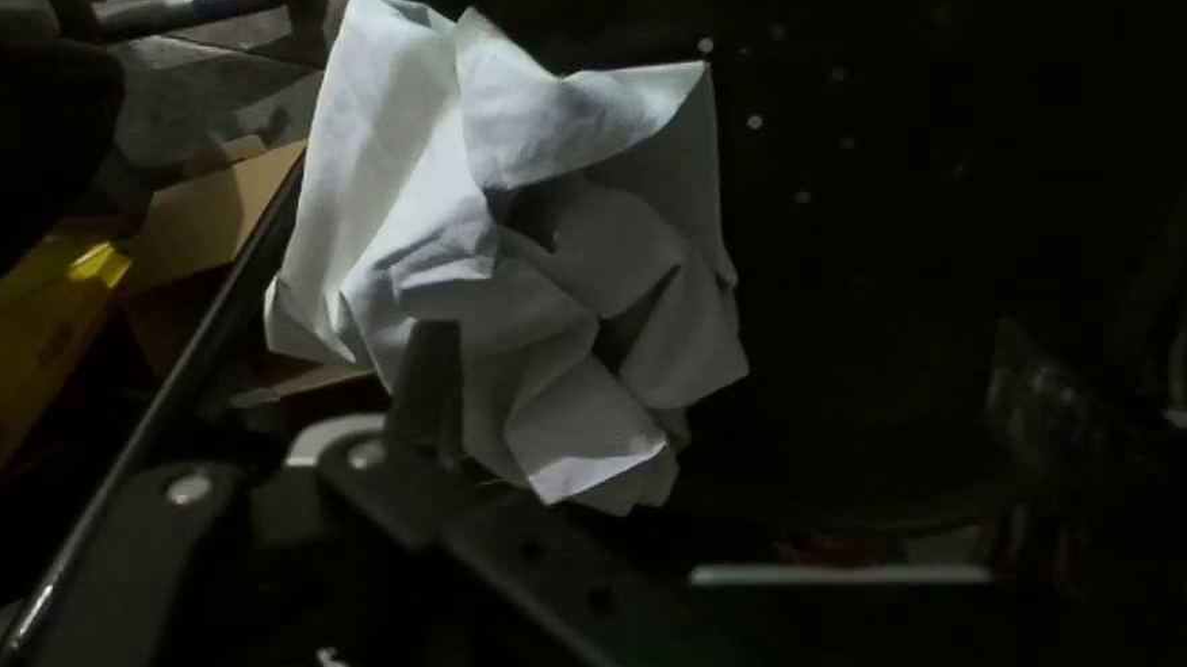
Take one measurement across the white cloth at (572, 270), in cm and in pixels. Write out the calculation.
Real span ~ 19.3 cm
Endpoints: (298, 209), (734, 307)
Span in pixels = sqrt((734 - 298)**2 + (307 - 209)**2) = 447 px
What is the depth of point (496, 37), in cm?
33.8
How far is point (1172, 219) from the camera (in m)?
0.41
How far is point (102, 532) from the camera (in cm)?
10.1
